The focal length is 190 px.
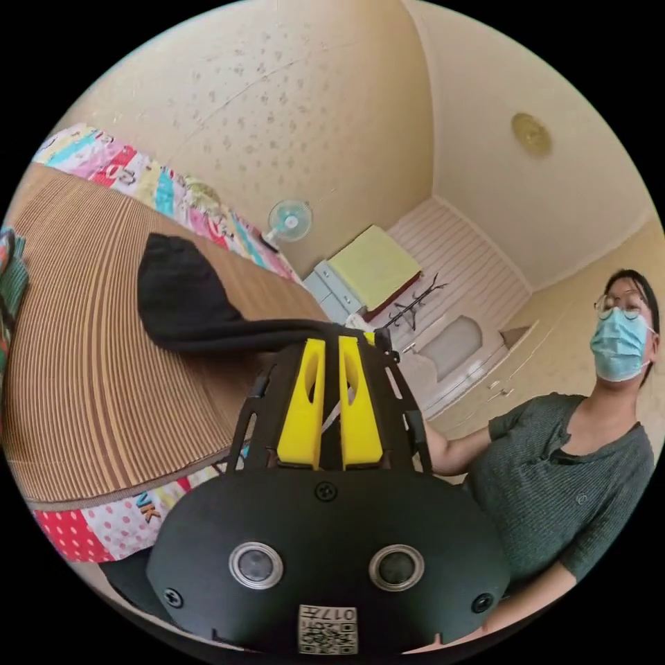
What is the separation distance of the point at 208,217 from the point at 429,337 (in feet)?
9.167

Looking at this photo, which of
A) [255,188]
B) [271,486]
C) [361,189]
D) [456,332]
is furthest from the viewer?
[456,332]

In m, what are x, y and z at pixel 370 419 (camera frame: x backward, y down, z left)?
(-0.073, 0.032, -0.014)

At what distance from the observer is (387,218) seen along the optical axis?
2654mm

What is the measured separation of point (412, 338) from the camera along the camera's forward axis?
2.650m

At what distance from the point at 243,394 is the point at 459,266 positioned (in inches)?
129.97

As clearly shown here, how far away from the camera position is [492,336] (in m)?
2.364

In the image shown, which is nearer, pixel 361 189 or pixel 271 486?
pixel 271 486

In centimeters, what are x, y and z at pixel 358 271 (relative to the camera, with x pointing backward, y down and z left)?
(-257.3, -91.6, -30.5)

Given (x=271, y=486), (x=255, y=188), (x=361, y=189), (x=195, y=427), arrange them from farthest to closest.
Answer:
(x=361, y=189), (x=255, y=188), (x=195, y=427), (x=271, y=486)

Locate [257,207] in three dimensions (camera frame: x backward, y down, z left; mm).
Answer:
(-1417, -1164, 700)

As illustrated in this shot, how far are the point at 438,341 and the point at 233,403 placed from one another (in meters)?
2.785

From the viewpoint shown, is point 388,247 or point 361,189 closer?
point 361,189

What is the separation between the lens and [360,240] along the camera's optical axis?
260.7 cm

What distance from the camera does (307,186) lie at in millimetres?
1533

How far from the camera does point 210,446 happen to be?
0.801 feet

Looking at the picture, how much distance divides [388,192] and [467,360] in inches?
103.04

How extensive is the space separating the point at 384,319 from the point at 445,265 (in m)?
1.333

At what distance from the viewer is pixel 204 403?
0.955 ft

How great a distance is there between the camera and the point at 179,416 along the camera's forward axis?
0.233 meters

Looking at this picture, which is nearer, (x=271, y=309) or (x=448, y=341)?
(x=271, y=309)

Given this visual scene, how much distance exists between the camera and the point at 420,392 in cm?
261.3

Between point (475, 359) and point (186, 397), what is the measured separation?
314.2 cm
